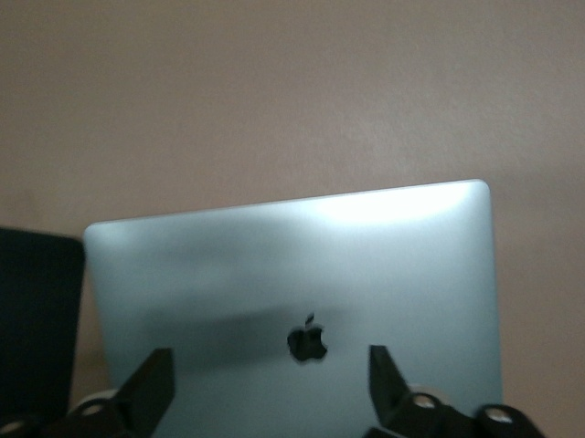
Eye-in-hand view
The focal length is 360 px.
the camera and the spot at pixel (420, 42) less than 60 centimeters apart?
Yes.
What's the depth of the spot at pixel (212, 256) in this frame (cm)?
26.4 centimeters.
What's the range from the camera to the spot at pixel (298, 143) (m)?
0.265 meters.
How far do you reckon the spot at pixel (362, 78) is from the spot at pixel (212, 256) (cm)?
17.4 centimeters.
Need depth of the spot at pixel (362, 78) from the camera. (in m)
0.263 meters.
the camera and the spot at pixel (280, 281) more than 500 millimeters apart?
No.
